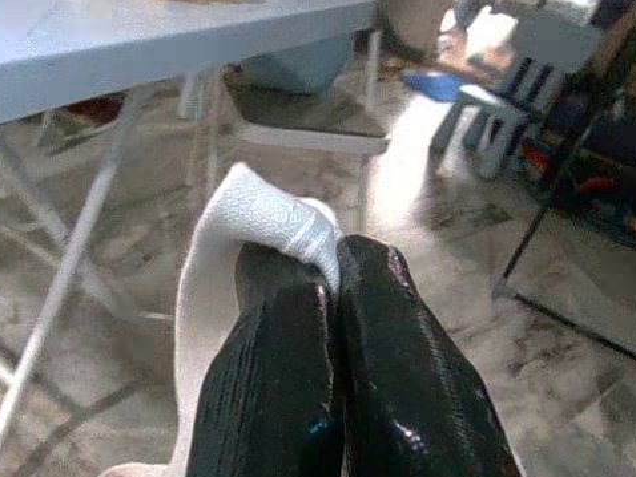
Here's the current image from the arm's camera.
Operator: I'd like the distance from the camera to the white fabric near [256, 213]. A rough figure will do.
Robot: 8cm
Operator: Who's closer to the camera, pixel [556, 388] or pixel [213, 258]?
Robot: pixel [213, 258]
